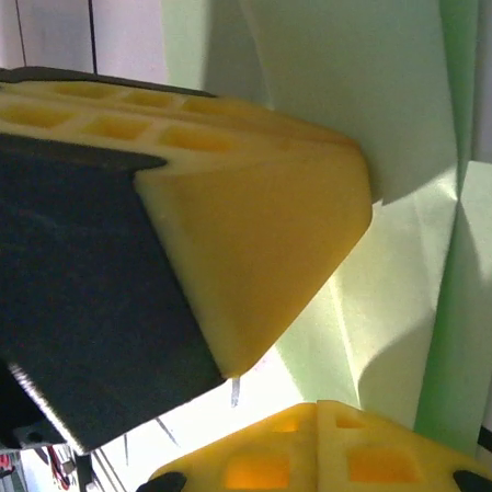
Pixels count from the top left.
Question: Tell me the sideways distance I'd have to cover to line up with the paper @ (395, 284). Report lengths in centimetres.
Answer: 1.5 centimetres to the right.

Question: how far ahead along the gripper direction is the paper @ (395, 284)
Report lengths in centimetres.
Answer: ~0.5 centimetres.

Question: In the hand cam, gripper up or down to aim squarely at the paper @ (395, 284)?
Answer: Up.

